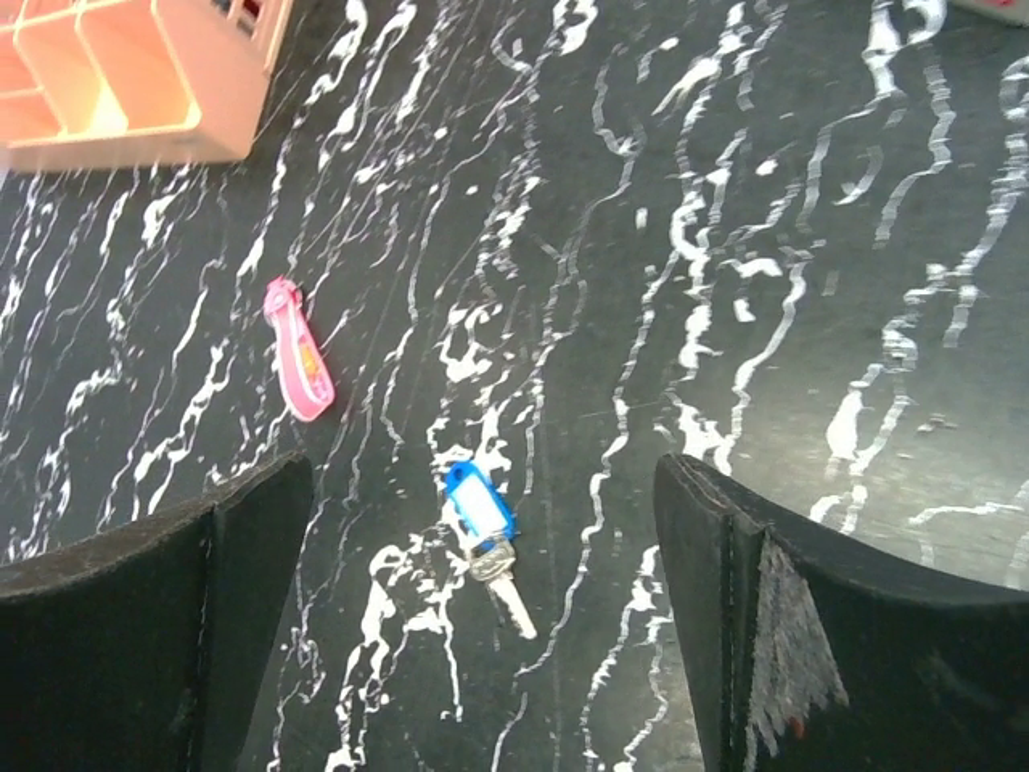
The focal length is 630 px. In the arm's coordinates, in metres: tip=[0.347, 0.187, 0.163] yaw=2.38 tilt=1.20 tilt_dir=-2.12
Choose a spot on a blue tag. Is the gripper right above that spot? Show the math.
Blue tag: pixel (484, 510)
Going straight down, the gripper lands at: (646, 510)
Gap right in the picture ≈ -0.078 m
Gap up in the picture ≈ 0.003 m
Picture right, in the arm's axes = (cos(yaw), sin(yaw)) = (cos(2.38), sin(2.38)) = (-0.724, 0.690)
Picture up, in the arm's axes = (-sin(yaw), cos(yaw)) = (-0.690, -0.724)
Move = gap right × picture right + gap up × picture up = -0.078 × (-0.724, 0.690) + 0.003 × (-0.690, -0.724) = (0.054, -0.056) m
Goal = tip + move = (0.347, 0.187) + (0.054, -0.056) = (0.401, 0.131) m
Length of the move = √(0.054² + (-0.056)²) = 0.078 m
Lined up (within 0.02 m)? 0.078 ≥ 0.02, so no
